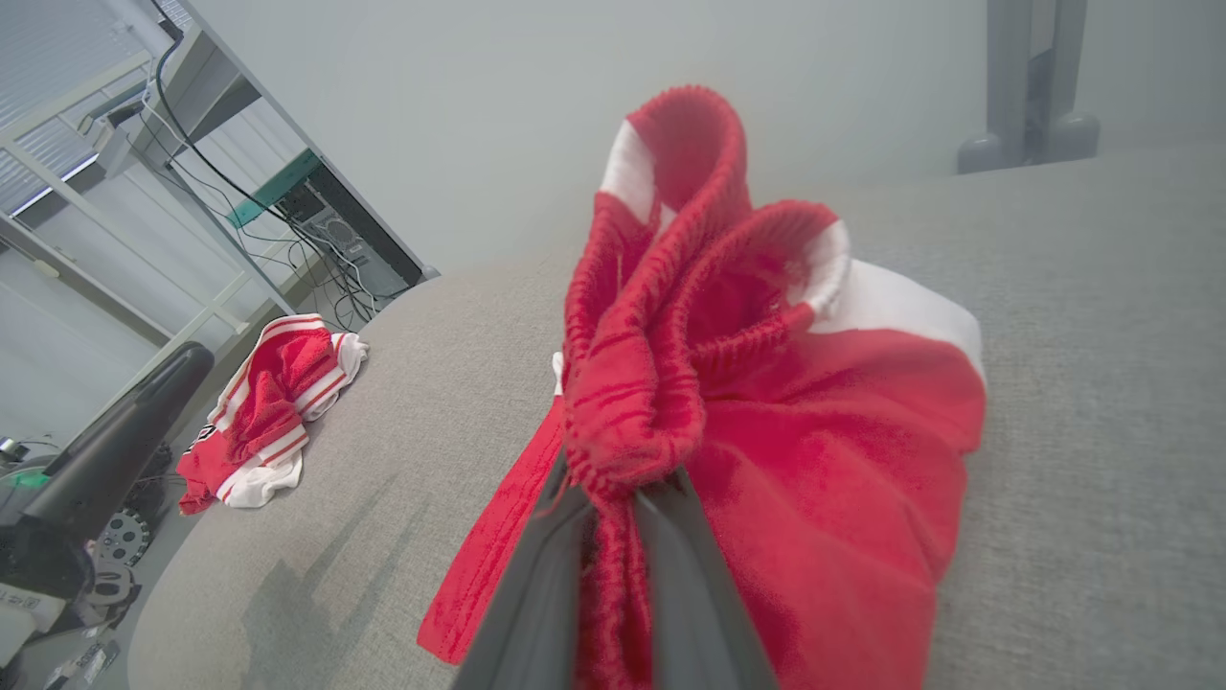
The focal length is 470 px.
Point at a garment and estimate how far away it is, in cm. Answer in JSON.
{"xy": [240, 463], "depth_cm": 39.3}
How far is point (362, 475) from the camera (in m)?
0.329
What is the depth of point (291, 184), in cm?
134.5
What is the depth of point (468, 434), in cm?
29.4
